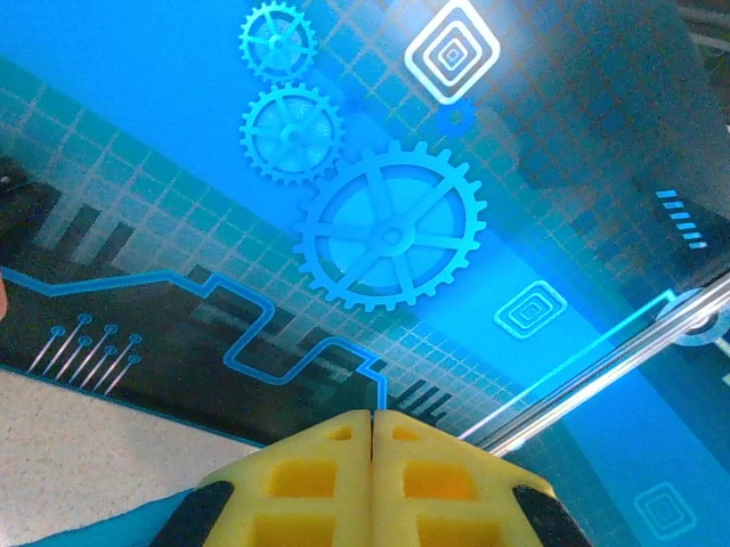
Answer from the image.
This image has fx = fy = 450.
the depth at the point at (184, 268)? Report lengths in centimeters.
60.6cm
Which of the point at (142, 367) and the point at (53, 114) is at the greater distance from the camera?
The point at (142, 367)
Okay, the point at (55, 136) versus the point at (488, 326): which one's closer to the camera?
The point at (55, 136)
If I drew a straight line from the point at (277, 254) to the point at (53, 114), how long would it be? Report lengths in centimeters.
29.8cm
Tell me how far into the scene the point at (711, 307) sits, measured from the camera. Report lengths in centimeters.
84.3cm
